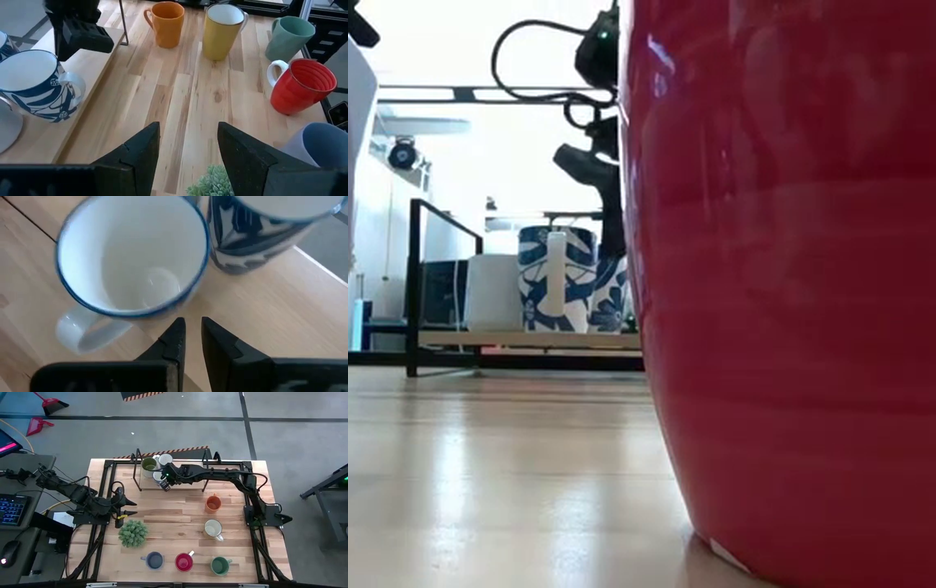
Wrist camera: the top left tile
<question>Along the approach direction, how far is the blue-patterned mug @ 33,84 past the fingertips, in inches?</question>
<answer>about 5.4 in</answer>
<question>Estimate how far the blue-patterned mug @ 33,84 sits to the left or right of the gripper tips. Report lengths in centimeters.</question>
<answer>left 20.7 cm</answer>
